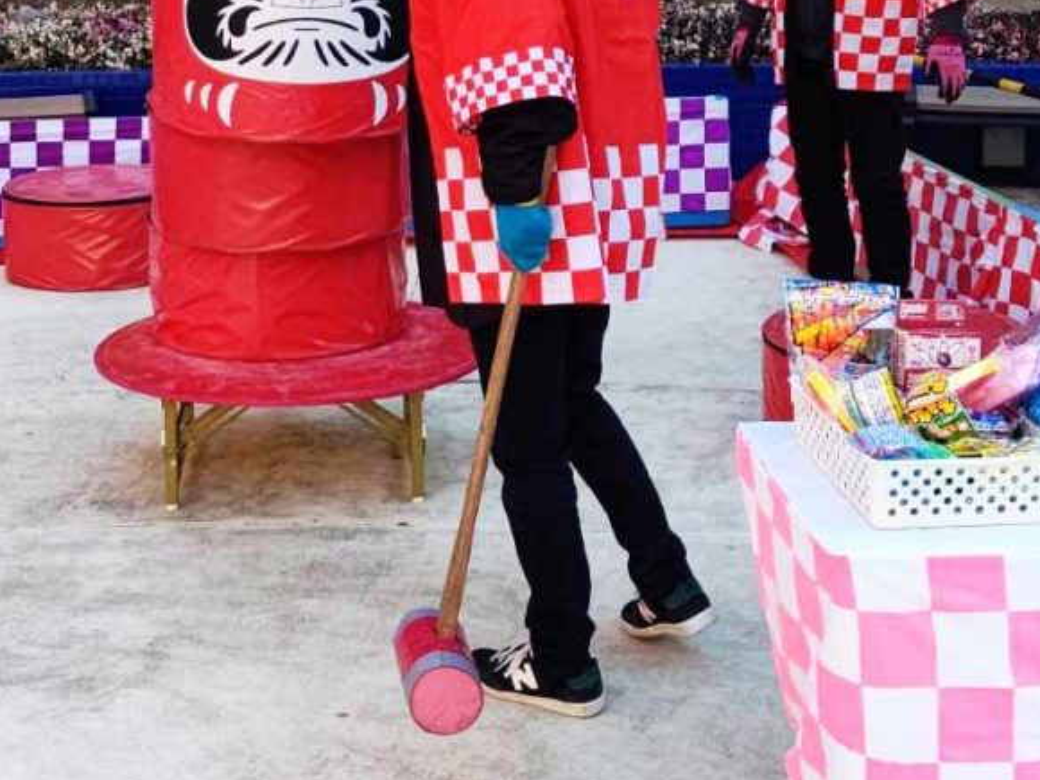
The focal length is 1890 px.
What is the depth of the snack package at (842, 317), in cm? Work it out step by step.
Edges: (783, 320), (897, 320)
Real size ≈ 17.7 cm
Apparent size = 897 − 783 = 114 px
Distance from the camera = focal length × real size ÷ apparent size = 1890 × 17.7 ÷ 114 = 293.4 cm
